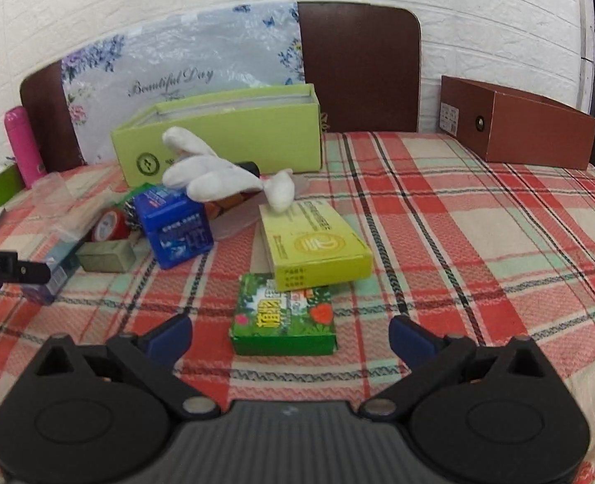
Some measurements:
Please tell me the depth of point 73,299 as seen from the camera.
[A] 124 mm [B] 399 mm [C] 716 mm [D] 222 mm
[D] 222 mm
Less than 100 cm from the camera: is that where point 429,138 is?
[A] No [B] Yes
[B] Yes
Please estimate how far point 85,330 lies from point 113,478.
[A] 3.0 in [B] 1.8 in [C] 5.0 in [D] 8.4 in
[D] 8.4 in
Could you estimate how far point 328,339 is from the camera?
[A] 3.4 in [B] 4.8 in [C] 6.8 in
[C] 6.8 in
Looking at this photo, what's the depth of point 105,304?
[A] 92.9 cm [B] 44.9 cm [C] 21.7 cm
[C] 21.7 cm
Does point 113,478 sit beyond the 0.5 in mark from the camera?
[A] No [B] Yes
[B] Yes
